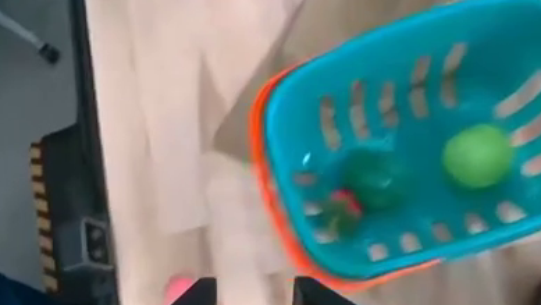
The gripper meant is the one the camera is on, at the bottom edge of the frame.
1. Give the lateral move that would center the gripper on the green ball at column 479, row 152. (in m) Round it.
0.18m to the right, approximately.
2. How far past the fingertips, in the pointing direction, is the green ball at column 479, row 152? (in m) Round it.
Around 0.23m to go.
